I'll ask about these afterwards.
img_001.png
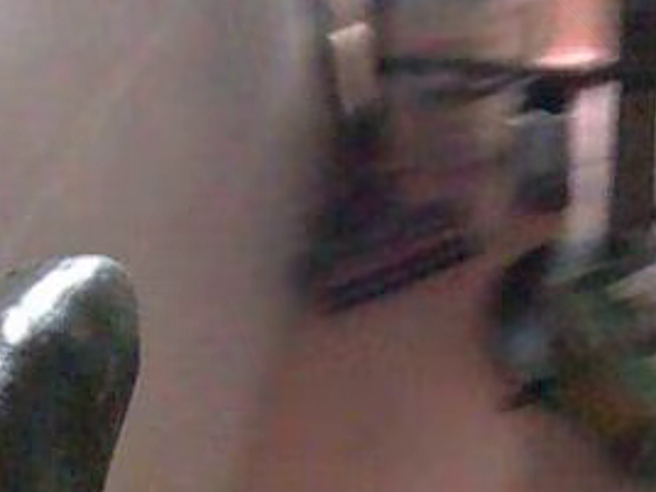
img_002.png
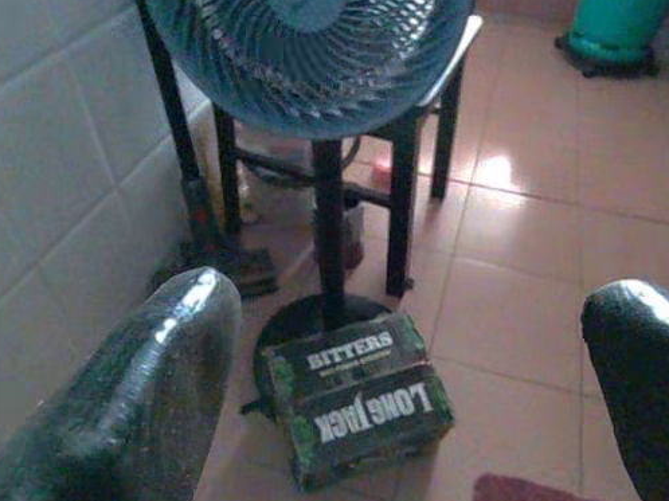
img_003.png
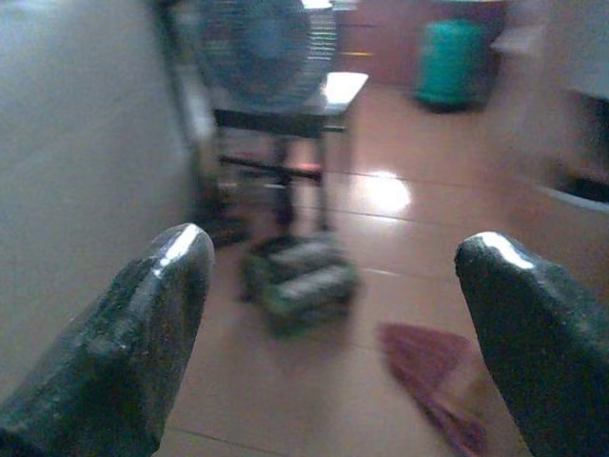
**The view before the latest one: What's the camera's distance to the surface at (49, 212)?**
The surface at (49, 212) is at a depth of 28.8 inches.

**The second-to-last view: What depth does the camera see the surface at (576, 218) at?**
Measured from the camera, the surface at (576, 218) is 43.5 inches away.

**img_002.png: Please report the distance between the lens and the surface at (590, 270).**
Looking through the camera, the surface at (590, 270) is about 39.2 inches away.

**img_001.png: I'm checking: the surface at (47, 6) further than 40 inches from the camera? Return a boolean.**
False

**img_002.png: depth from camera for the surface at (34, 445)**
In camera coordinates, the surface at (34, 445) has a depth of 2.3 inches.

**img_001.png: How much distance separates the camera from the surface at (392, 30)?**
The z-distance from the camera to the surface at (392, 30) is 45.1 inches.

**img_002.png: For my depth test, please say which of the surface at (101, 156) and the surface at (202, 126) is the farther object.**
When the surface at (101, 156) and the surface at (202, 126) are compared by camera distance, the farther is the surface at (202, 126).

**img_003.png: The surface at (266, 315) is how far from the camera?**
The surface at (266, 315) appears at a camera distance of 37.1 inches.

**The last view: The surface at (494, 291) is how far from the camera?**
Measured from the camera, the surface at (494, 291) is 3.3 inches away.

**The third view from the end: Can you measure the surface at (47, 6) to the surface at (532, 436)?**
In the real scene, the surface at (47, 6) and the surface at (532, 436) are separated by 24.0 inches, point to point.

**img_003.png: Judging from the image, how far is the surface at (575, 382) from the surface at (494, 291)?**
In the real scene, the surface at (575, 382) and the surface at (494, 291) are separated by 0.9 inches, point to point.

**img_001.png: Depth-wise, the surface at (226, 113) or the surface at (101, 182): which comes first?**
Of the surface at (226, 113) and the surface at (101, 182), the shallower in depth is the surface at (101, 182).

